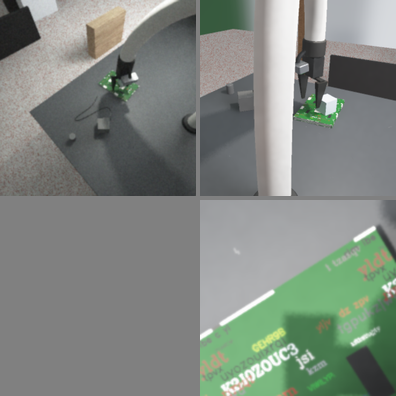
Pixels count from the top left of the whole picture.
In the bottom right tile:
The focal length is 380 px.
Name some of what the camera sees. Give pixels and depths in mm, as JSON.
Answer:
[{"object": "book", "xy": [341, 393], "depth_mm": 146}]

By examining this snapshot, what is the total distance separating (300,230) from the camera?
0.517 feet

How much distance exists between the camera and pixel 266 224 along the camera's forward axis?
0.527ft

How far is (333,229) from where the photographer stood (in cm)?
15.5

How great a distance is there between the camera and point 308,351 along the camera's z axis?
0.148 metres

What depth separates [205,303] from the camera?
168 mm
